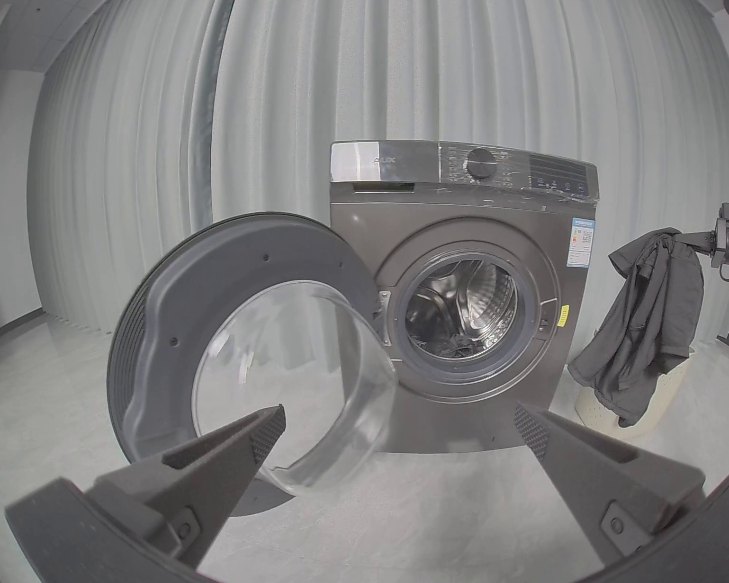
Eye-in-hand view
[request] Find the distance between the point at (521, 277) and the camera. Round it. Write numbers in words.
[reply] eighteen inches
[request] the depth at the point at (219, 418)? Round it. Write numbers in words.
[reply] ten inches
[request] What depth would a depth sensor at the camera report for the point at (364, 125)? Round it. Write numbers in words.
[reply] thirty-one inches
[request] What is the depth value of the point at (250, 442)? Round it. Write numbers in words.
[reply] three inches
